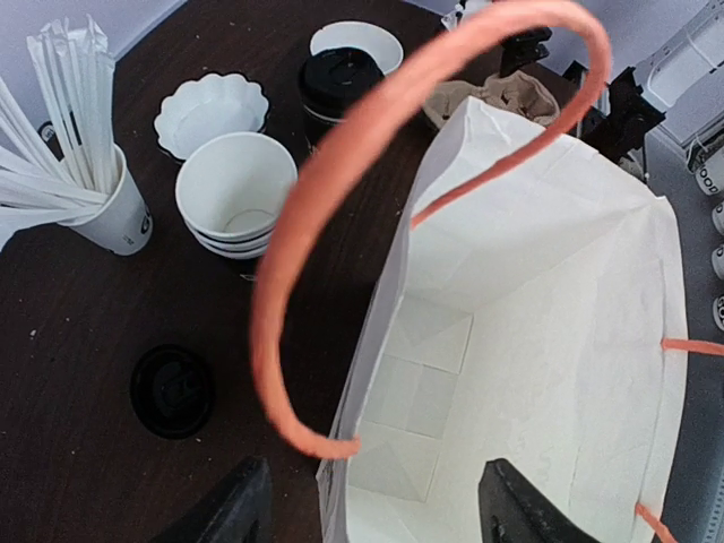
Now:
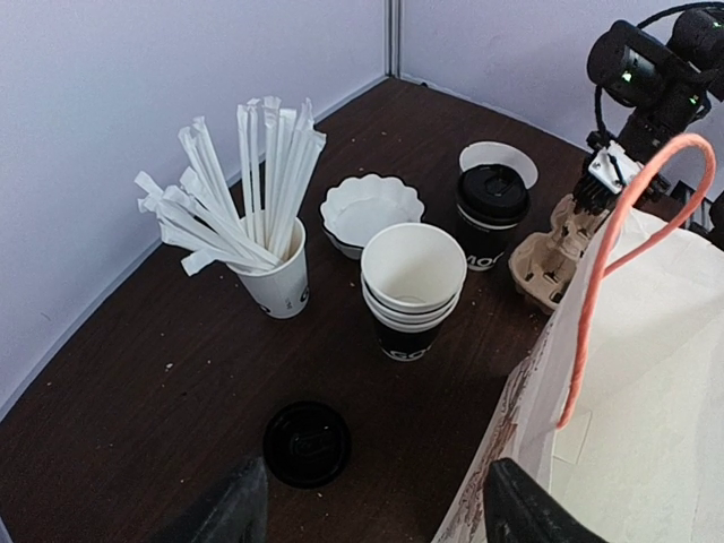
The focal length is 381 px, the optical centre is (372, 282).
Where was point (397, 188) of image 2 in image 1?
[240, 85]
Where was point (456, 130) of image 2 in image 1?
[314, 12]
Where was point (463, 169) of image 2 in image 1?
[311, 55]
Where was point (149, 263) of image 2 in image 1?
out of view
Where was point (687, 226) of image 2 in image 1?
[580, 109]
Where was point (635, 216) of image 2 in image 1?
[488, 114]
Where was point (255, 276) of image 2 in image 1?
[80, 224]
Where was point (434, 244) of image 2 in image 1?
[262, 154]
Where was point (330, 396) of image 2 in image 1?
[188, 332]
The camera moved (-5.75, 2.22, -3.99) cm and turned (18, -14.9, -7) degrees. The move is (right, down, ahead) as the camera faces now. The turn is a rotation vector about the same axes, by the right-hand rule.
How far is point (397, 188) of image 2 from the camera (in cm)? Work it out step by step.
Same point in image 1: (240, 85)
Lens distortion: too large to triangulate
Depth by eye ≈ 52.3 cm
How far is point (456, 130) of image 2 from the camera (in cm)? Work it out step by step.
Same point in image 1: (314, 12)
Lens distortion: too large to triangulate
Depth by eye ≈ 66.4 cm
